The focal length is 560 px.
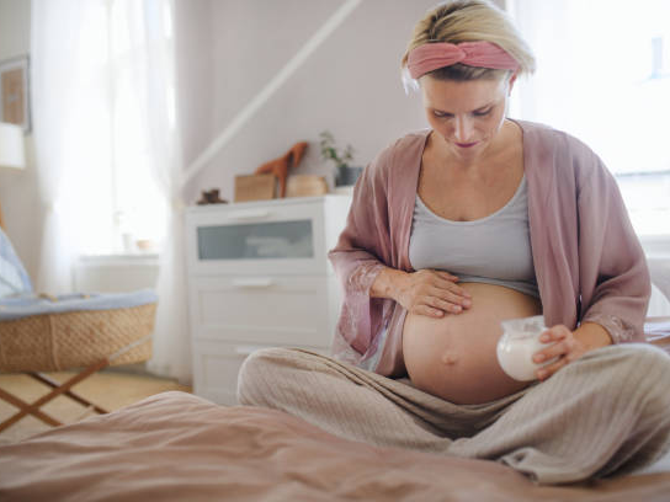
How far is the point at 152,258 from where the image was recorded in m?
3.61

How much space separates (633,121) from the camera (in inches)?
83.6

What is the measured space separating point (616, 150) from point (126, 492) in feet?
6.91

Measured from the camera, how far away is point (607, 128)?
2169mm

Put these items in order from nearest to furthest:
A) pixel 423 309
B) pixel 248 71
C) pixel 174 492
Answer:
pixel 174 492
pixel 423 309
pixel 248 71

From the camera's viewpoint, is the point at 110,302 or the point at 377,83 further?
the point at 377,83

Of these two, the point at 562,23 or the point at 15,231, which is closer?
the point at 562,23

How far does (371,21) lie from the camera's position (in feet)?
8.98

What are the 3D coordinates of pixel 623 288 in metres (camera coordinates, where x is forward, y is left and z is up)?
(1.09, -0.55, -0.07)

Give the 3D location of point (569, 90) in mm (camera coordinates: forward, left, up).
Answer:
(2211, -911, 625)

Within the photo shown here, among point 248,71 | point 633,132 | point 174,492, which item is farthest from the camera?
point 248,71

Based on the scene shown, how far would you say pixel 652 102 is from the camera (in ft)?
6.85

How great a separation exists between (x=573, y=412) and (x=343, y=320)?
0.70 metres

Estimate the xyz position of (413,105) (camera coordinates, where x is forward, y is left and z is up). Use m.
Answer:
(2.62, -0.36, 0.68)

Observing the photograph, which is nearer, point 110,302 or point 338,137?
point 110,302

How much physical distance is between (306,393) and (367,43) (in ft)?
7.05

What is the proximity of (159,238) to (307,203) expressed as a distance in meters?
1.80

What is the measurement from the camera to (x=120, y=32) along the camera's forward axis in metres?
3.81

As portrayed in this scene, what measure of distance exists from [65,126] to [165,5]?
3.71ft

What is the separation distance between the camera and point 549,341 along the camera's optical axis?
0.88m

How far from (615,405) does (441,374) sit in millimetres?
409

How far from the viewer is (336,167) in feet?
8.72

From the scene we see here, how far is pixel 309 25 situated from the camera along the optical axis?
2.95 meters
